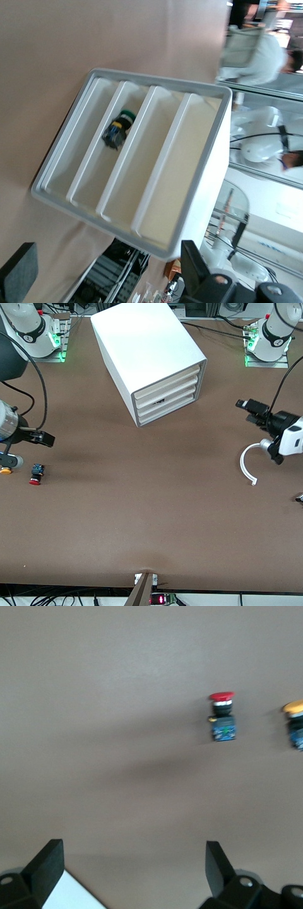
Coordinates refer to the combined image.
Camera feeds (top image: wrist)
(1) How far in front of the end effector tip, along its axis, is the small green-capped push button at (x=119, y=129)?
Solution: 12.1 inches
